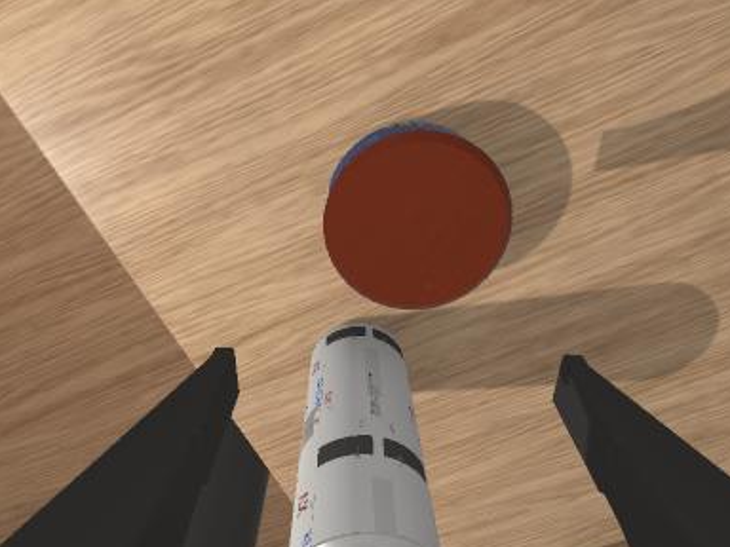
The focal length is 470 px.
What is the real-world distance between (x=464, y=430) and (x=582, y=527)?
0.421 feet

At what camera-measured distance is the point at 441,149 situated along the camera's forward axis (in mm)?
193

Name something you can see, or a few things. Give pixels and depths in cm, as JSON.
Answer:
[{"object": "can", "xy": [417, 215], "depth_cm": 20.5}]

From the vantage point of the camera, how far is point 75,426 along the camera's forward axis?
3.637 feet

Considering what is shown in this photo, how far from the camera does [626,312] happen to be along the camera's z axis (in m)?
0.271

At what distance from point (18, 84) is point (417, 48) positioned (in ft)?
0.594

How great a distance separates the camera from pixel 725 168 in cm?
23.7

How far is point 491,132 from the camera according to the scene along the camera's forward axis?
0.225m

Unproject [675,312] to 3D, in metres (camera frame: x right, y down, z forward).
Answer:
(0.176, 0.021, 0.272)

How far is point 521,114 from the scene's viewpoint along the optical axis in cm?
22.3

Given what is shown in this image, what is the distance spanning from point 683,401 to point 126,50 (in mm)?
364

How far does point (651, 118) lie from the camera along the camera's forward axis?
0.740 feet

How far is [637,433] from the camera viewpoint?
0.100 meters

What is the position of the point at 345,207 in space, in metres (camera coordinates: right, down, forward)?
(-0.008, -0.029, 0.203)
